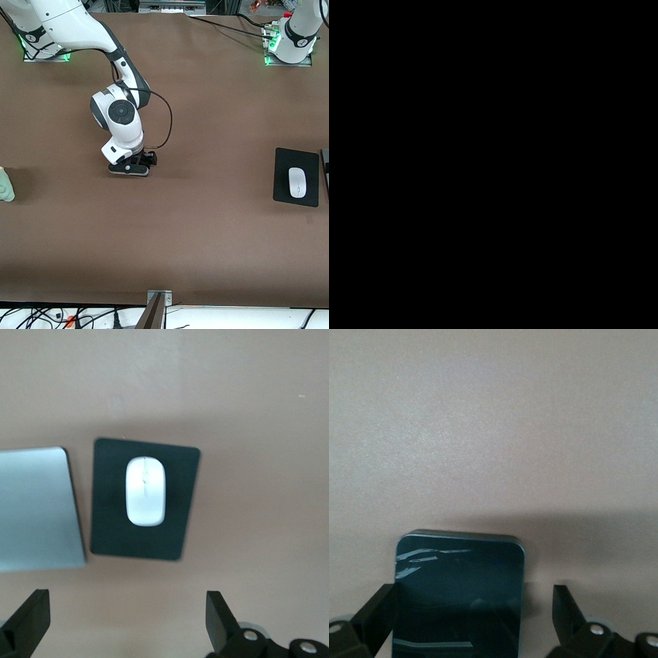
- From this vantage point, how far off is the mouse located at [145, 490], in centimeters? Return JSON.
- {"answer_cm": 41.5}
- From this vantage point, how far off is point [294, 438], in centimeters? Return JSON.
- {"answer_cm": 41.9}
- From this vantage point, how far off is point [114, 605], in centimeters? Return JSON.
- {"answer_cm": 50.7}
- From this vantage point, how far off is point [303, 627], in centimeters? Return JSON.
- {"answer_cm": 56.9}
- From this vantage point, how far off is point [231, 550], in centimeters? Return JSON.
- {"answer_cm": 48.4}
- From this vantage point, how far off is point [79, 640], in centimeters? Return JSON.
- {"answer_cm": 53.4}
